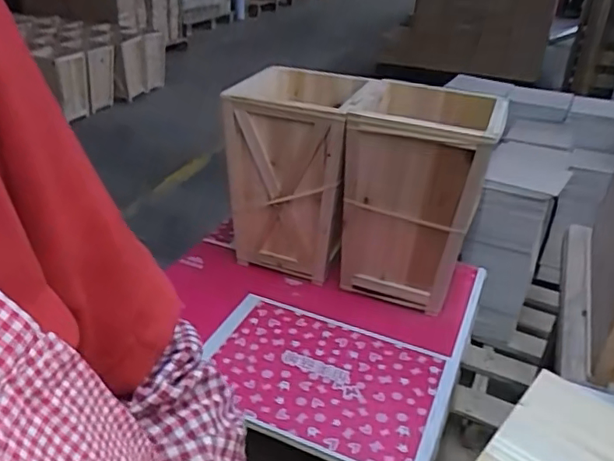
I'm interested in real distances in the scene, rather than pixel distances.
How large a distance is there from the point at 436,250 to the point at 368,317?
18.4 cm

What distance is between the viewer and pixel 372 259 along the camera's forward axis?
42.88 inches

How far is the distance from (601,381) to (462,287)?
1.949ft

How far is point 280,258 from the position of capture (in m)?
1.165

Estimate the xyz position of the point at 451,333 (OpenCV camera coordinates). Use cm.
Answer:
(26.5, 18.9, 102.7)

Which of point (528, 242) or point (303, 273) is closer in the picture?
point (303, 273)

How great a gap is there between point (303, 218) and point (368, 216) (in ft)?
0.435

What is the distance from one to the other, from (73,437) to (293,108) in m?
0.855

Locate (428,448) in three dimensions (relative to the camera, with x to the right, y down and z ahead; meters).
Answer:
(0.175, 0.316, 0.808)

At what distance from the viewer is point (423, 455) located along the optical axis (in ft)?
2.616

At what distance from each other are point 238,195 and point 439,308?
449 millimetres

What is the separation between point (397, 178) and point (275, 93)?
0.364m

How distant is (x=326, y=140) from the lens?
0.994m

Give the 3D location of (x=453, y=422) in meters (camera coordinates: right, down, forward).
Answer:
(0.349, 0.459, 1.337)

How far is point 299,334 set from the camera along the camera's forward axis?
1.019 m

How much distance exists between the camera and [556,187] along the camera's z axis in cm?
156.1

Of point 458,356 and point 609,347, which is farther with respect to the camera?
point 458,356

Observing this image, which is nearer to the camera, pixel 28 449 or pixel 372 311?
pixel 28 449

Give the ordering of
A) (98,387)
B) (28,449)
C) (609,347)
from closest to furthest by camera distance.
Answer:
1. (28,449)
2. (98,387)
3. (609,347)

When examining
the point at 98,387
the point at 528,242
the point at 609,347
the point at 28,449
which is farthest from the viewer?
the point at 528,242

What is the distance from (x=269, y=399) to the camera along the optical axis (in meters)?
0.876

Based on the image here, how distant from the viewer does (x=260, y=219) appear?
1.123 metres

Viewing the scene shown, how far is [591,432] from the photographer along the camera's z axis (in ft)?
1.595
